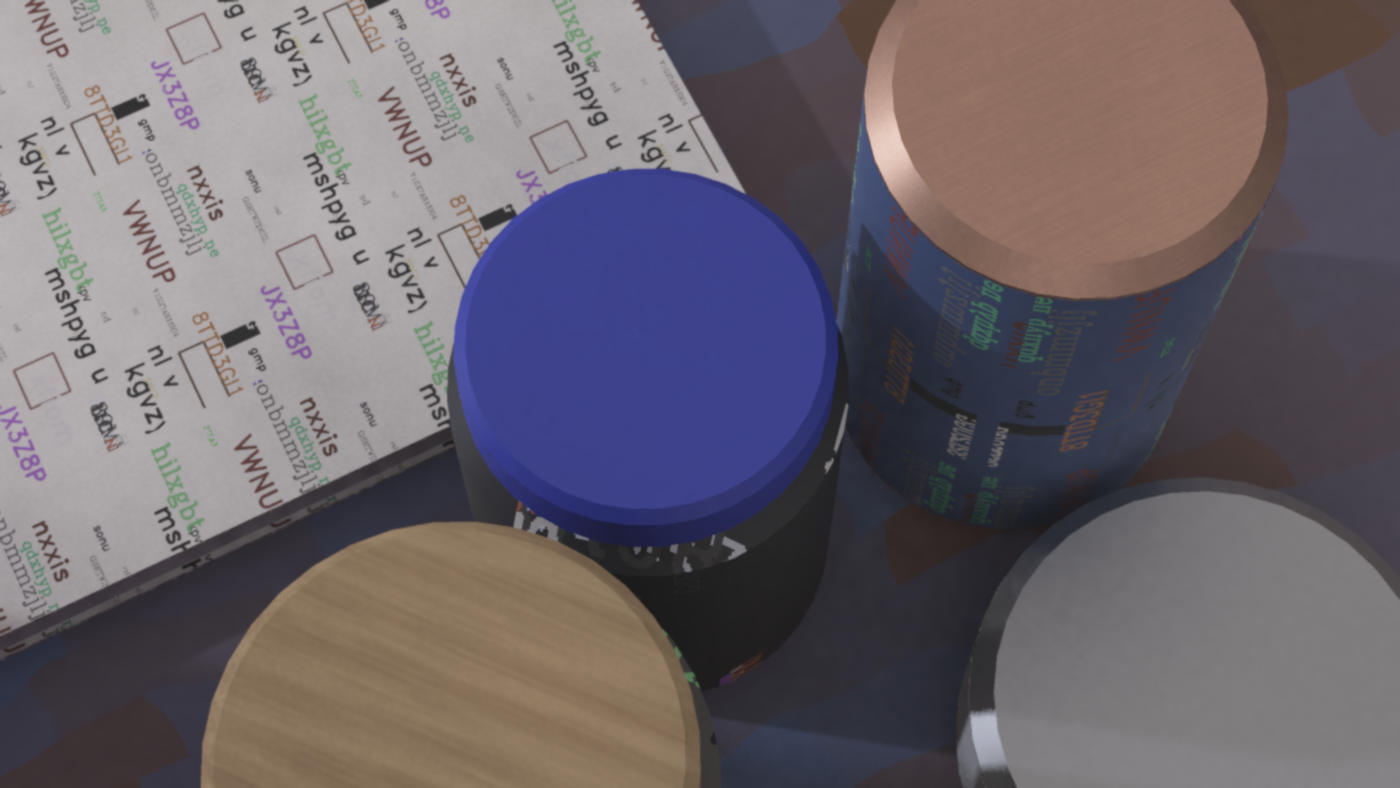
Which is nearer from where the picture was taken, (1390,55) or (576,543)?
(576,543)

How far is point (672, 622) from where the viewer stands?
1.509 ft

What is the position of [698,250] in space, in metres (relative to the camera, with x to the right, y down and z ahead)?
(0.000, -0.023, 0.432)

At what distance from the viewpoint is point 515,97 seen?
0.544m

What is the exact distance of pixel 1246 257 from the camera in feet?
1.787

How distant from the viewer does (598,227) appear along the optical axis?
0.434 meters

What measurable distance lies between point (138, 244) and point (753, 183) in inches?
4.82

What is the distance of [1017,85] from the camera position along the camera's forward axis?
16.61 inches

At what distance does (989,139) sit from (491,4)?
16.3cm

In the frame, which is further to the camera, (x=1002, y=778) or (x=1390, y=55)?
(x=1390, y=55)

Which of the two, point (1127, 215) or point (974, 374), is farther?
point (974, 374)

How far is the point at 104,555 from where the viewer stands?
0.510m

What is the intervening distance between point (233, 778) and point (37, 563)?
0.157 meters

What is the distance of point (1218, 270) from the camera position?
0.425m

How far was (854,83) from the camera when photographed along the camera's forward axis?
1.832ft

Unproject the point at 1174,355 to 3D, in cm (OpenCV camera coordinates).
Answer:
(7.9, -0.6, 45.4)

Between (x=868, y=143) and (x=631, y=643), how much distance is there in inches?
3.80
